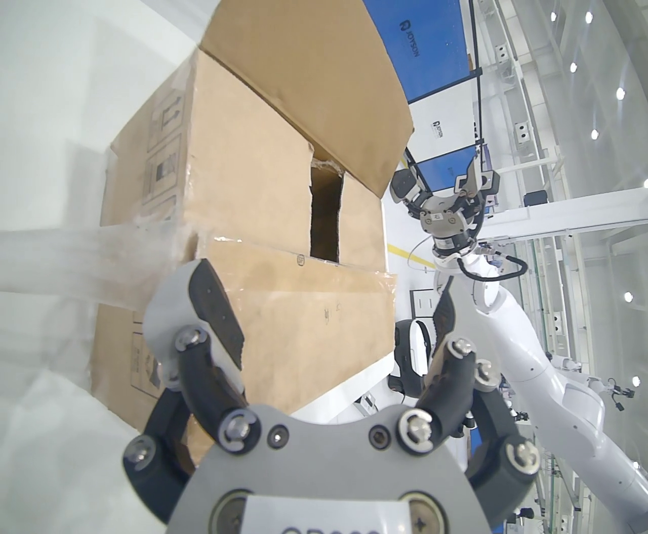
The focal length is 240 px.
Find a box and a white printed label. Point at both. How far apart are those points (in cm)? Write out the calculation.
Box: at (284, 223), depth ≈ 19.3 cm
White printed label: at (266, 514), depth ≈ 4.4 cm
Offset in the image plane ≈ 8.7 cm
Depth offset = 19.3 − 4.4 = 14.9 cm
Total distance = √(offset in the image plane² + depth offset²) = √(8.7² + 14.9²) = 17.3 cm
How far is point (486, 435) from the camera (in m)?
0.072
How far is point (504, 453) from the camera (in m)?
0.061
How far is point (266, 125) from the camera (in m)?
0.183
